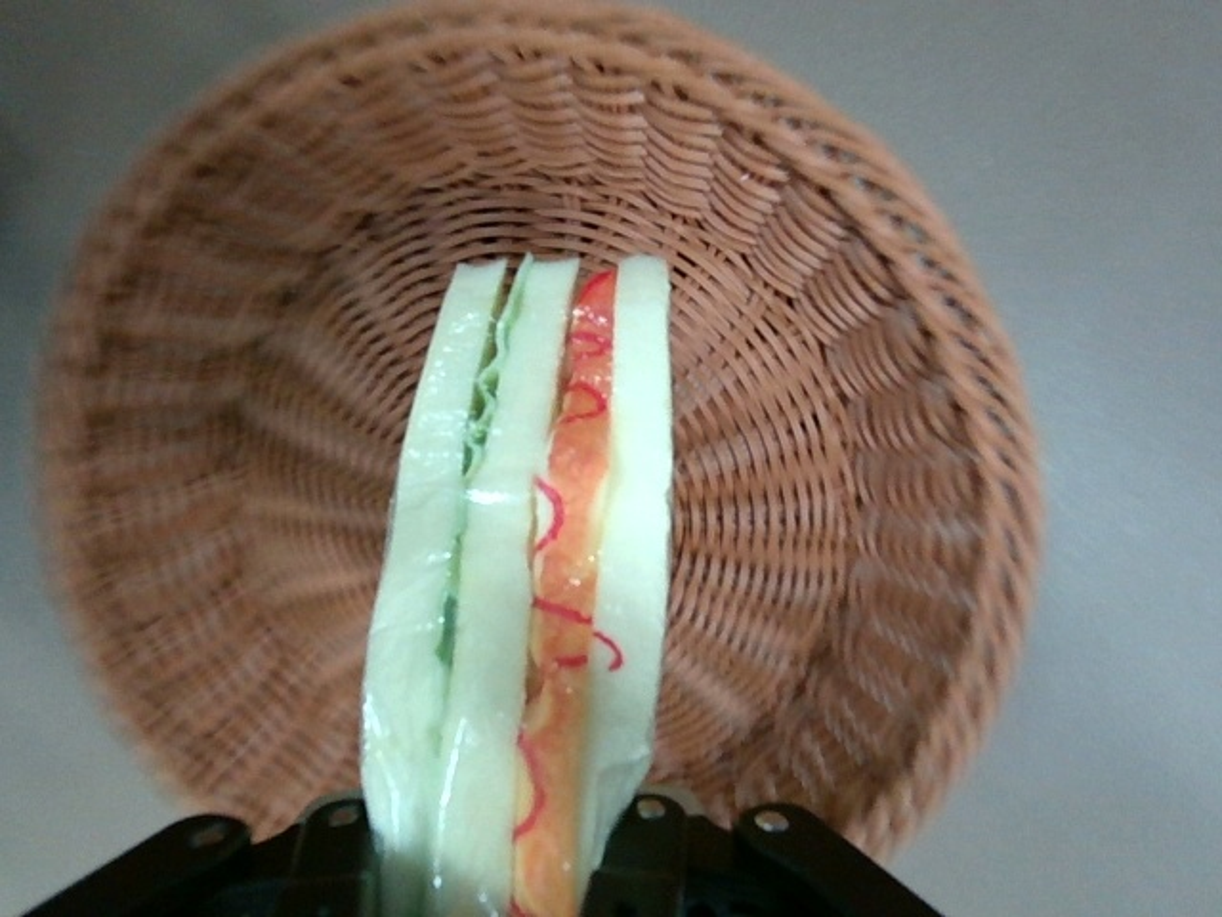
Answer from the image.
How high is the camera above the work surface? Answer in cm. It's 25.2 centimetres up.
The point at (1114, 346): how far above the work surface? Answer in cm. Its height is 0.0 centimetres.
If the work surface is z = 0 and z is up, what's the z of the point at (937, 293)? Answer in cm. It's 5.6 centimetres up.
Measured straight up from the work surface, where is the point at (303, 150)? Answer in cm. It's 4.0 centimetres up.
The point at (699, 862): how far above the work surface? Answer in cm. Its height is 16.4 centimetres.
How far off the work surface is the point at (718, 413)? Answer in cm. Its height is 1.7 centimetres.
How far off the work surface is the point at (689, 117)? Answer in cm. It's 5.1 centimetres up.
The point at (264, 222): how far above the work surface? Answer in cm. It's 3.1 centimetres up.
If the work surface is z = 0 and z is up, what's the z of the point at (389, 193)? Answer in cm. Its height is 1.7 centimetres.
